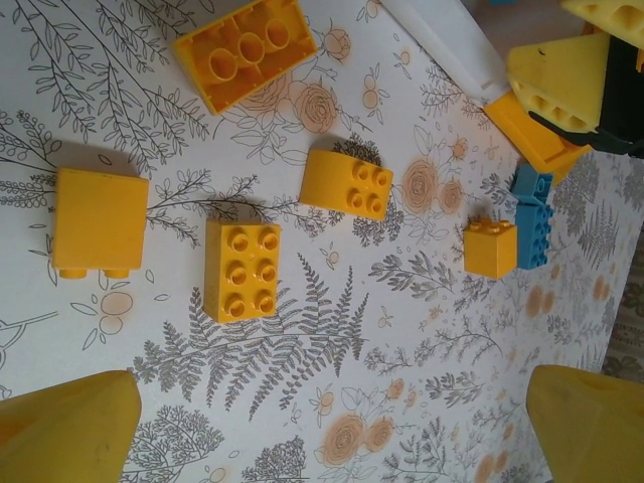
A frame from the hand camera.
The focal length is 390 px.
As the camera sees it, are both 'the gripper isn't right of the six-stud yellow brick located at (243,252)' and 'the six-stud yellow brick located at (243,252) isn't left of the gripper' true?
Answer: no
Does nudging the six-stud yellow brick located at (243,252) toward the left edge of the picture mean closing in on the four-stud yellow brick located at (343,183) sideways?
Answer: no
